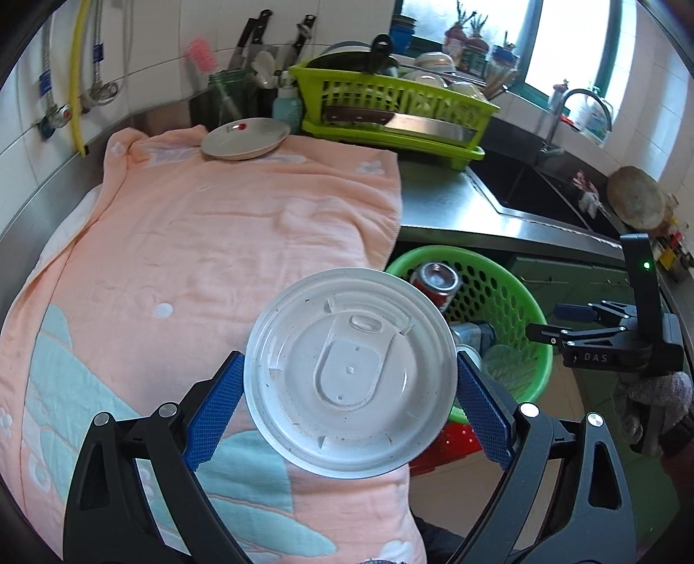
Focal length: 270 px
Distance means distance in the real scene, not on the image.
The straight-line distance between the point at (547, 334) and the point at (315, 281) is 0.216 m.
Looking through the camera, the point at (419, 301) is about 0.120 m away.
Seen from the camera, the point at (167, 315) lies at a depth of 0.221 m.
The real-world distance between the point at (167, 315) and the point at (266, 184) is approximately 0.245 m.
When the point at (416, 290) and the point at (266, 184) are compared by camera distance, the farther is the point at (266, 184).
